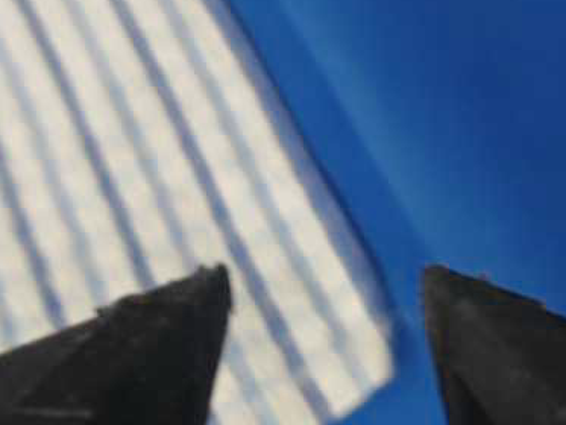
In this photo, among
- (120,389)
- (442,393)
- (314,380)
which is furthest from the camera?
(314,380)

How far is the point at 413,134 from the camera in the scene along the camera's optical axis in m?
0.31

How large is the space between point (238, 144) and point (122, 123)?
3.9cm

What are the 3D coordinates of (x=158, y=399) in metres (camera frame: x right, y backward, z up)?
(-0.014, -0.112, -0.021)

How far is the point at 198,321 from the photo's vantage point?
0.424ft

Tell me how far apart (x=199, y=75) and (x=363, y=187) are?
6.8 centimetres

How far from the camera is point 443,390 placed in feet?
0.45

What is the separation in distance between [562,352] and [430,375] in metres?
0.17

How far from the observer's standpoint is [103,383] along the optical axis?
0.318 feet

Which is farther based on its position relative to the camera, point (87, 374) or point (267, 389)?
point (267, 389)

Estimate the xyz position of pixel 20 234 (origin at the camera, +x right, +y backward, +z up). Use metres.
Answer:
(-0.081, -0.307, -0.007)

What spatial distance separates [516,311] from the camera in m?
0.12

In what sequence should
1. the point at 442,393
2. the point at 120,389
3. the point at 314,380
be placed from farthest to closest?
the point at 314,380 → the point at 442,393 → the point at 120,389

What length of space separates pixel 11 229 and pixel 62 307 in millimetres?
32

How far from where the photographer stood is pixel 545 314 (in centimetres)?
12.0

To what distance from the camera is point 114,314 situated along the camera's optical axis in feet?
0.40

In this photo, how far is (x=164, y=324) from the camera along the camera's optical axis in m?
0.12

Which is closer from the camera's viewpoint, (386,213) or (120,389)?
(120,389)

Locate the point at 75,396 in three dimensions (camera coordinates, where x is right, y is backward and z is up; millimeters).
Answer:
(-20, -93, -17)

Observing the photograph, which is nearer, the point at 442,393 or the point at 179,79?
the point at 442,393

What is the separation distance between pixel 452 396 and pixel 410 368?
5.67 inches

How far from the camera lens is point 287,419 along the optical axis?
0.27 metres

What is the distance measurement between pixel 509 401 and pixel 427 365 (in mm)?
173
